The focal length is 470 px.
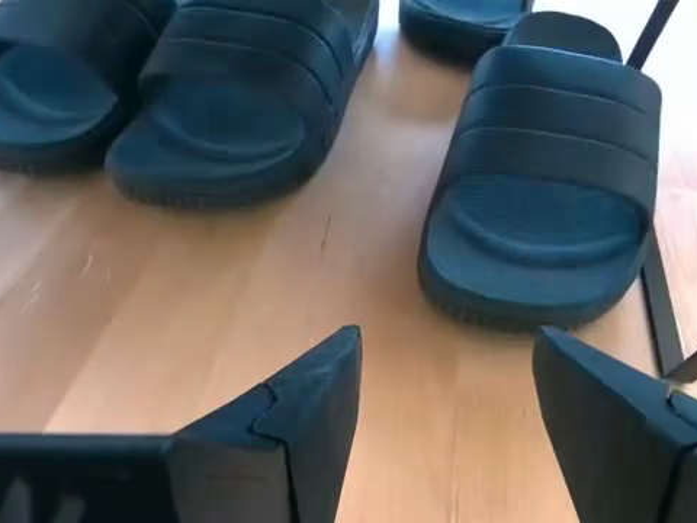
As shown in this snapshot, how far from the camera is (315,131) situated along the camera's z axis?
0.24 meters

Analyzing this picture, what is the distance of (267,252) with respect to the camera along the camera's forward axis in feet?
0.74

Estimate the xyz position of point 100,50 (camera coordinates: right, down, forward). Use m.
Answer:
(-0.120, -0.103, 0.242)

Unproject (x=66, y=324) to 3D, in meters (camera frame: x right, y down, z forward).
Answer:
(-0.113, 0.026, 0.200)

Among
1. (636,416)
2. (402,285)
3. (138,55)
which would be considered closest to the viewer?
(636,416)

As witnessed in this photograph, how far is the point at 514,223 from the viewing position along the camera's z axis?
184mm

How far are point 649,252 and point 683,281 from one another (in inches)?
0.81

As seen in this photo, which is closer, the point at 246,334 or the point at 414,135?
the point at 246,334

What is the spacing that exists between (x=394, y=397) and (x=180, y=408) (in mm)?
78

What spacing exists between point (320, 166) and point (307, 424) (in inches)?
8.12

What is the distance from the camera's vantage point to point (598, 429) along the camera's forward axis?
0.216ft

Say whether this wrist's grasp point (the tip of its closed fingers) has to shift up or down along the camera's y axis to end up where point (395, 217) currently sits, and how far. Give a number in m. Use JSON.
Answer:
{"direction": "up", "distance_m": 0.043}

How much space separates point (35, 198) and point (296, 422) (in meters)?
0.24

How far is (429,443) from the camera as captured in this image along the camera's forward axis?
165 millimetres

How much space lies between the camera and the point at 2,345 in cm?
19.4

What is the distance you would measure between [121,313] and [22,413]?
1.87 inches

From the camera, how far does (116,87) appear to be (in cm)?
24.7

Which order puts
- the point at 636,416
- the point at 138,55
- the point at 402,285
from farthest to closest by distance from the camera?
1. the point at 138,55
2. the point at 402,285
3. the point at 636,416

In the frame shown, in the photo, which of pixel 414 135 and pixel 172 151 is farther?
pixel 414 135

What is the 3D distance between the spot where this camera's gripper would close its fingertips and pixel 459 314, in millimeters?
89

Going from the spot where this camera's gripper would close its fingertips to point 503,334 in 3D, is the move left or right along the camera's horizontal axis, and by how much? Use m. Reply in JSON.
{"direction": "right", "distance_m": 0.045}

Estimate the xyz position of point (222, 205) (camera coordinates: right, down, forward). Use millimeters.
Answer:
(-60, -27, 234)

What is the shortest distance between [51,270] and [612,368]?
0.22m

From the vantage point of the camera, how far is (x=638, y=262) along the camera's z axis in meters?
0.18

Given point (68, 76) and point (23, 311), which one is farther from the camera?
point (68, 76)

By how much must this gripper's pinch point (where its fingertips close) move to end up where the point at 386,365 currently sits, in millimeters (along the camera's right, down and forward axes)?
(-5, 21, 78)

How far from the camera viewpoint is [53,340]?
0.20 m
